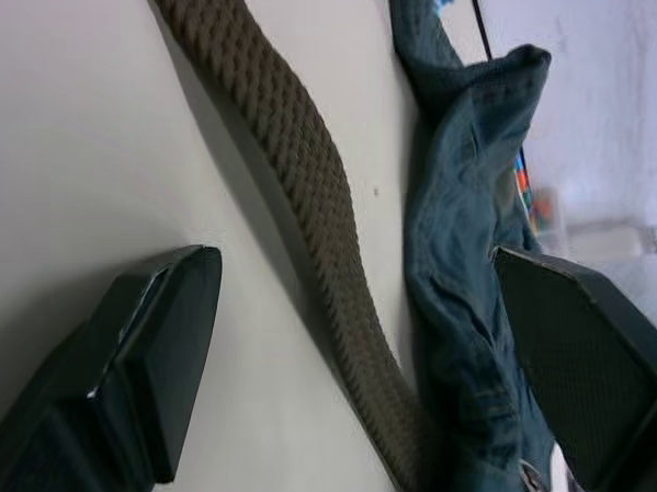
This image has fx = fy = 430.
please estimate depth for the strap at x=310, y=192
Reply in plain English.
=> The distance from the camera to the strap at x=310, y=192 comes out to 12.4 cm.
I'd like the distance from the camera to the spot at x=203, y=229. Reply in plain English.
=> The distance between the lens and the spot at x=203, y=229 is 10.1 cm.
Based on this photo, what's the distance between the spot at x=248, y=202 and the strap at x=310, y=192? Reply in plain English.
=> Measured in 3D, the distance from the spot at x=248, y=202 to the strap at x=310, y=192 is 1.9 cm.
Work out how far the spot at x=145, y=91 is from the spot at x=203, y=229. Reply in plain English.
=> The straight-line distance between the spot at x=145, y=91 and the spot at x=203, y=229 is 3.2 cm.
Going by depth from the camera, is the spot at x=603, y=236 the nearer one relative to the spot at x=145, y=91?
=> No.
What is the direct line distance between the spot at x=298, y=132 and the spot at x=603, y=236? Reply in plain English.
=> The distance from the spot at x=298, y=132 to the spot at x=603, y=236 is 90.5 cm.
